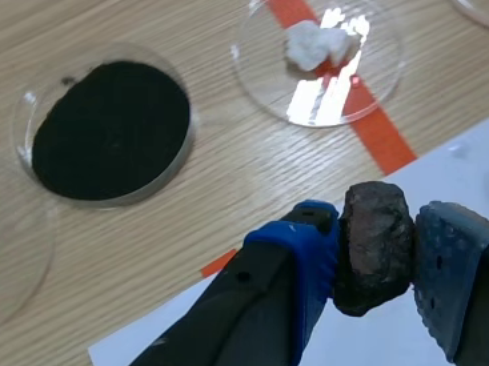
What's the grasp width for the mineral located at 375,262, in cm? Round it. ~2cm.
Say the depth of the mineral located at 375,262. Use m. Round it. ~0.13m.
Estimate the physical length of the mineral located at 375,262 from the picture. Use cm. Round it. ~3cm.
